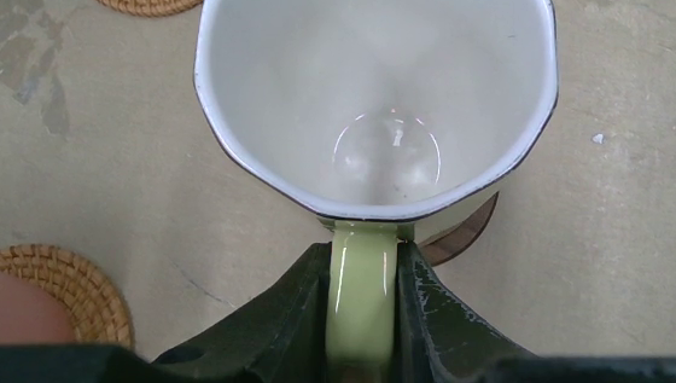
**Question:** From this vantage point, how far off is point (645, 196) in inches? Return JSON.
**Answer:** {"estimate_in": 9.3}

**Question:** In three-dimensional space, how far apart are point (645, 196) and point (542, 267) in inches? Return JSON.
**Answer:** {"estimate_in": 2.4}

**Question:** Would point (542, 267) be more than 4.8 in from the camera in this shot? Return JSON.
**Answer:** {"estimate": true}

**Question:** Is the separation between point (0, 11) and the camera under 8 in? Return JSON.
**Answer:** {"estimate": false}

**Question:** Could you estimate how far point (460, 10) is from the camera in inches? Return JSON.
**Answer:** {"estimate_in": 5.4}

